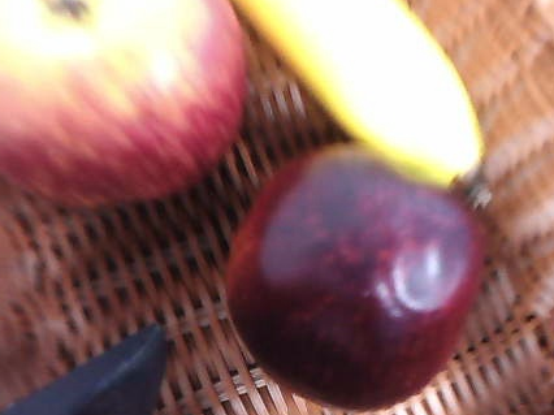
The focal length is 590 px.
Operator: Which way should the gripper drift, left or right, to bump into the larger red-yellow fruit at (87, 51)?
Robot: left
Operator: Splitting the image with a vertical line between the plum and the larger red-yellow fruit at (87, 51), is the plum in the right or left part?
Robot: right
